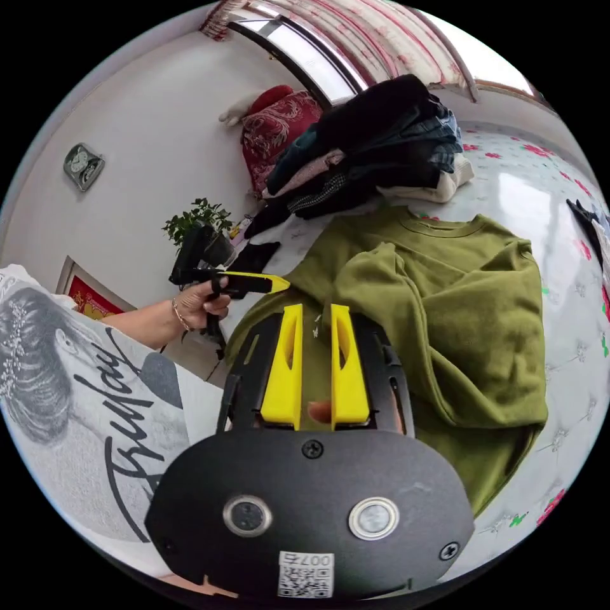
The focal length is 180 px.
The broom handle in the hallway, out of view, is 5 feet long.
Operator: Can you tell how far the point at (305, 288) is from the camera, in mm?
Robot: 519
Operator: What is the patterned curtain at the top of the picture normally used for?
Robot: It is normally used to cover a window for privacy and to block light.
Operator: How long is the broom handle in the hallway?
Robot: The broom handle in the hallway is 5 feet long.
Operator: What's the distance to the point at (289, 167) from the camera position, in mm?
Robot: 596
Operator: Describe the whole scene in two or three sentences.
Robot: A green long-sleeved top lies on a pale surface with a floral pattern, with a pile of folded dark clothes behind it. A person in a printed white and grey top stands at the left holding a black and yellow gripper, and another black and yellow gripper is in the foreground. There is a white wall on the left and a striped, patterned curtain at the top.
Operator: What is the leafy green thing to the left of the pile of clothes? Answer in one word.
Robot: Plant
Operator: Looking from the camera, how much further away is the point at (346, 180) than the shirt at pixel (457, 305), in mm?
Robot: 384
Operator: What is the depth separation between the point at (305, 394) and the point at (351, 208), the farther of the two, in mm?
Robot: 356
